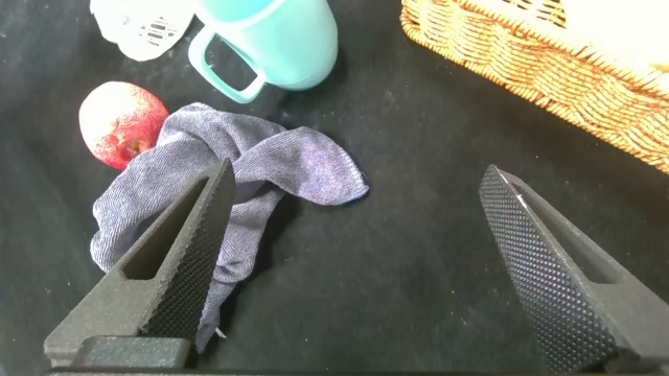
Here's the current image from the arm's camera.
Operator: Quick one: depth of the cloth at column 261, row 179? [cm]
Robot: 24
Operator: Find the distance between the cloth at column 261, row 179 and the spot at column 381, row 120. [cm]
Robot: 10
Operator: Which one is closer to the lens, the spot at column 362, row 95 or the spot at column 535, row 136, in this image?
Robot: spot at column 535, row 136
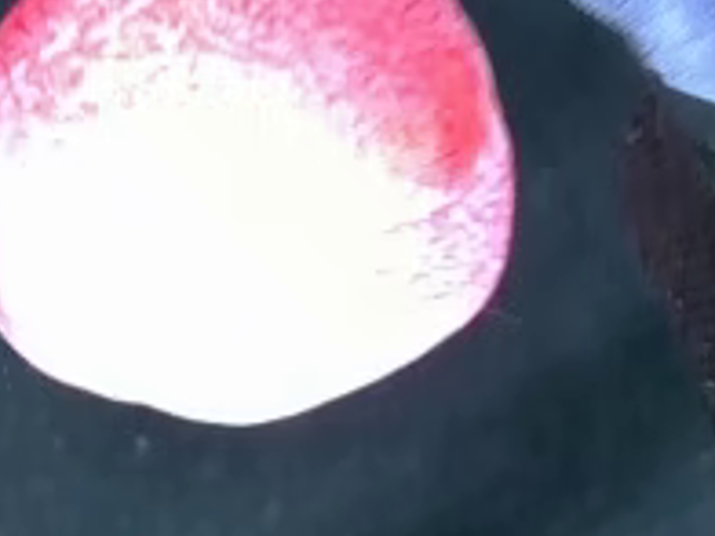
Operator: Quick one: depth of the peach at column 231, row 154? [cm]
Robot: 12
Operator: Find the distance between the spot at column 457, row 497 and the spot at column 322, row 264. [cm]
Robot: 11
Operator: Which one is closer to the lens, the spot at column 457, row 497 or the spot at column 322, row 264, in this image?
Robot: spot at column 322, row 264
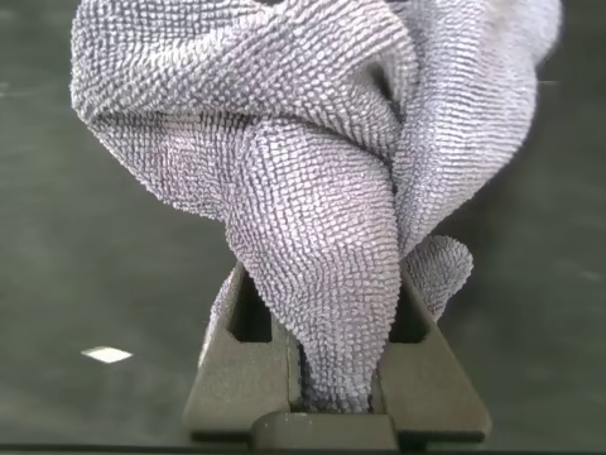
Operator: Quick one: depth of the spot at column 10, row 110? [cm]
Robot: 19
Operator: Find the distance between the spot at column 107, row 46 and the grey cloth at column 308, row 164. [cm]
Robot: 4
Operator: Which one is closer to the lens, the spot at column 485, row 367 or the grey cloth at column 308, row 164, in this image?
Robot: grey cloth at column 308, row 164
